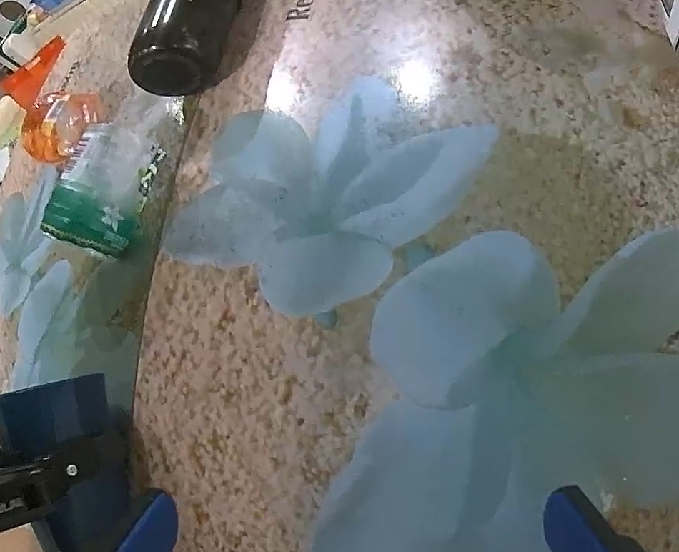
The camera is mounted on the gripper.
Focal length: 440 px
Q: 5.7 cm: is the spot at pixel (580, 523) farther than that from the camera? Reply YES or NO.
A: YES
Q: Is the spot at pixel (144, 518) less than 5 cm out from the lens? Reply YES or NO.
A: NO
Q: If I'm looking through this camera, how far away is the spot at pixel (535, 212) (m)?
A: approx. 0.196 m
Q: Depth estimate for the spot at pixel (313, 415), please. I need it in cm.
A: approx. 20.2 cm
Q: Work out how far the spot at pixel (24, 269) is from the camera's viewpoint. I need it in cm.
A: approx. 33.3 cm
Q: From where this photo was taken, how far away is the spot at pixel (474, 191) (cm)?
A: approx. 20.9 cm
